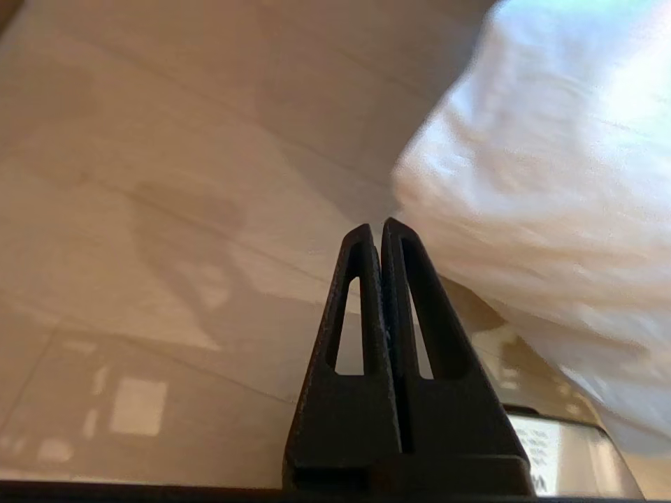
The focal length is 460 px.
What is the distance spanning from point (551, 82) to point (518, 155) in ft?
0.190

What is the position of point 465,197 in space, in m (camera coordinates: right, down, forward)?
(0.115, -0.048, 0.399)

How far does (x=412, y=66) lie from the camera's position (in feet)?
2.798

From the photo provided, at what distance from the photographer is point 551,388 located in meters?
0.813

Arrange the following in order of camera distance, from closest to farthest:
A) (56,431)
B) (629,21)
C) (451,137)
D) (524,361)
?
(629,21), (451,137), (56,431), (524,361)

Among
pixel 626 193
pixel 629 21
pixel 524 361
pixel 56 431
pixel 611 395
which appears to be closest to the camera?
pixel 629 21

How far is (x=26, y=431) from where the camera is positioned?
635 mm

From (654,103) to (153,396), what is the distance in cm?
69.0

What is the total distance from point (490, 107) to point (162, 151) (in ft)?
1.763

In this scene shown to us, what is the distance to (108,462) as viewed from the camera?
2.139 feet

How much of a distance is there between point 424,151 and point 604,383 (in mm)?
333

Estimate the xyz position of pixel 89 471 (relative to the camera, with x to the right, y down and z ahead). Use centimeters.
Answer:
(-35.3, 31.6, 64.5)

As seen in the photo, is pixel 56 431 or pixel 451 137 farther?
pixel 56 431

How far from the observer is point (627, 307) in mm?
392

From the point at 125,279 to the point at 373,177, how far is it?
43.7cm

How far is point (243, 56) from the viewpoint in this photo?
773 millimetres

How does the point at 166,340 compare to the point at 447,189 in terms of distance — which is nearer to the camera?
the point at 447,189

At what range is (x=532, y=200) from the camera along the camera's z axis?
36.1 centimetres

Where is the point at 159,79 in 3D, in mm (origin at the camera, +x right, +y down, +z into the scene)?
(-283, -277, 731)

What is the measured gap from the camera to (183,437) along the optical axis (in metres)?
0.676

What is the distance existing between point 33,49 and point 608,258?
0.814 meters

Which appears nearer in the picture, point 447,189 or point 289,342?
point 447,189

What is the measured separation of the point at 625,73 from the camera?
29.0 cm
